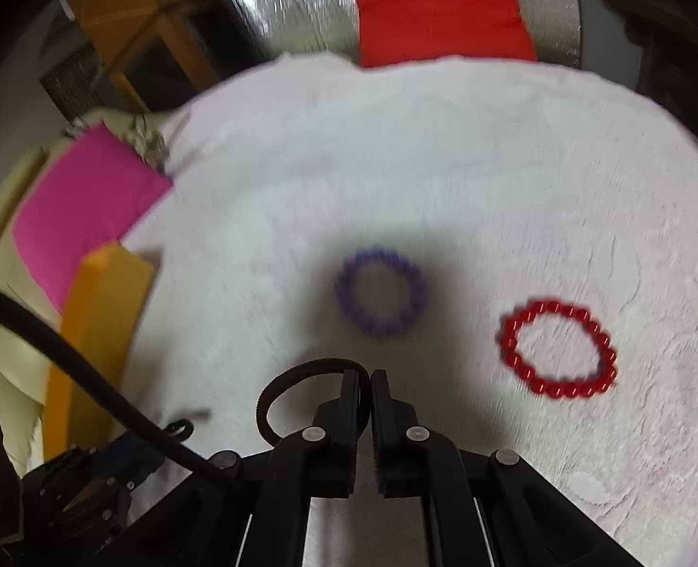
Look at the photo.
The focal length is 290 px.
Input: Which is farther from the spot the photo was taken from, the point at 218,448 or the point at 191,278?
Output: the point at 191,278
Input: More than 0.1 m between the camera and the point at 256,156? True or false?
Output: true
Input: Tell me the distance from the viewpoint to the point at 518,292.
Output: 0.142 m
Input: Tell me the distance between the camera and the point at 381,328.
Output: 0.158 m
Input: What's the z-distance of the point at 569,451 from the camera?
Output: 0.091 m
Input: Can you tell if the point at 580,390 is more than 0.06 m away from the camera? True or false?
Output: true
